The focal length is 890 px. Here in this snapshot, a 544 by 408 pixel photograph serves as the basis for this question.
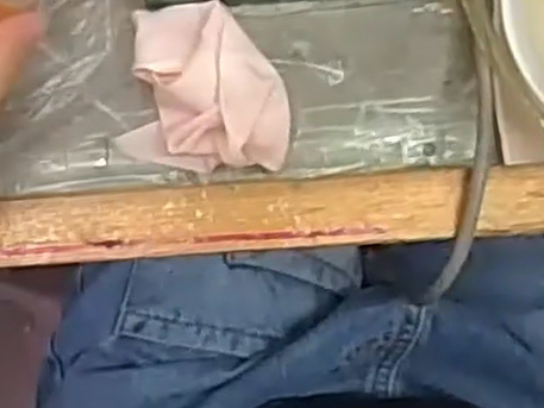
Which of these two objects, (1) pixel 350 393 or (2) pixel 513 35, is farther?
(1) pixel 350 393

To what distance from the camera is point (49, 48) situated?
38.0 centimetres

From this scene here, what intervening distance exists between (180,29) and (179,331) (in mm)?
159

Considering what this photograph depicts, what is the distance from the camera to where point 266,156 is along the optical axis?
0.376 meters

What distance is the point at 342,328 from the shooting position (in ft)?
1.453

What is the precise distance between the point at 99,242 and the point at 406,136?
138mm

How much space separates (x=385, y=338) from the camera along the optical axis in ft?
1.500

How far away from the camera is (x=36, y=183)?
38.0 cm

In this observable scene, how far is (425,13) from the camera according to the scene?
39.4cm

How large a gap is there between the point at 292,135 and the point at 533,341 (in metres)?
0.187

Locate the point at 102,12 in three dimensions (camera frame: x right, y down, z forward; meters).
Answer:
(-0.075, -0.084, 0.379)

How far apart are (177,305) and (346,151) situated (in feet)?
0.410

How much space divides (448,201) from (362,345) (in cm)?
11.2

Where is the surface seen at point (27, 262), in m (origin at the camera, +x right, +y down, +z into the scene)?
(-0.099, 0.023, 0.356)

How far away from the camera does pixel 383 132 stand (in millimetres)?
388

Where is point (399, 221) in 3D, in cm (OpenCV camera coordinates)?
(5.1, 0.6, 36.9)

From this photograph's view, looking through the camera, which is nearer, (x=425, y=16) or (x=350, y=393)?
(x=425, y=16)

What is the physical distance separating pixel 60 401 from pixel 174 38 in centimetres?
20.7

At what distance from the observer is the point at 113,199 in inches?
14.31

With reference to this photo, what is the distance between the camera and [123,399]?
17.39 inches
